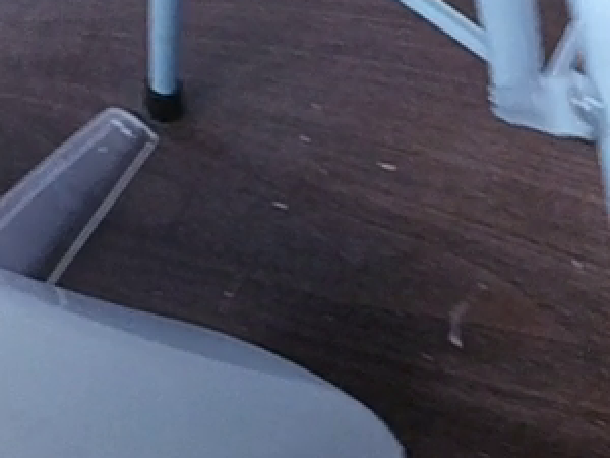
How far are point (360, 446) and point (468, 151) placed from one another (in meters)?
0.141

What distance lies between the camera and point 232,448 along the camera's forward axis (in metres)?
0.142

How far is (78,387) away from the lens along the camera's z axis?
110mm

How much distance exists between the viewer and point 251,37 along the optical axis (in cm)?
37.0

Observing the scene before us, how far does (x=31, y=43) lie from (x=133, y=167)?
0.192 meters

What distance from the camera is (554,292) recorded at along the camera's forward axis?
0.764ft

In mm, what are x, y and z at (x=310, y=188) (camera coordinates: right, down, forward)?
(2, -17, 297)

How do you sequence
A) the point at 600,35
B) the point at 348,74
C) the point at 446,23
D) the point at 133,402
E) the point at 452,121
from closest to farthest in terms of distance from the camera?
the point at 600,35
the point at 133,402
the point at 446,23
the point at 452,121
the point at 348,74

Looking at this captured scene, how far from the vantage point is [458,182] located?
273 mm

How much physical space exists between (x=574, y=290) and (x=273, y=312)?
4.51 inches

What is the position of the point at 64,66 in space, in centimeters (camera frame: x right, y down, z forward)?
(-15.7, -10.7, 42.5)

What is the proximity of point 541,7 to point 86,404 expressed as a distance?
0.944ft

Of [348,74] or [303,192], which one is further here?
[348,74]

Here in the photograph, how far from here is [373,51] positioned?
33.2 cm

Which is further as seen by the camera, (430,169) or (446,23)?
(430,169)

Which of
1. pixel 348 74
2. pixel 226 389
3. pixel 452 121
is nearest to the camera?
pixel 226 389

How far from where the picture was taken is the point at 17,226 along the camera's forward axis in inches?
13.83

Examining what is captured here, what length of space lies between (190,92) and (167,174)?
0.178 feet

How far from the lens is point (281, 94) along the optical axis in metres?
0.336

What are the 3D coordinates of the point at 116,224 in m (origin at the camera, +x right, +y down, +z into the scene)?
(-0.091, -0.003, 0.326)

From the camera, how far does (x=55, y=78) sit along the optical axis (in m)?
0.421

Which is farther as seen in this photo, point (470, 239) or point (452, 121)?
point (452, 121)

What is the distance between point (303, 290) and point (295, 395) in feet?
0.357
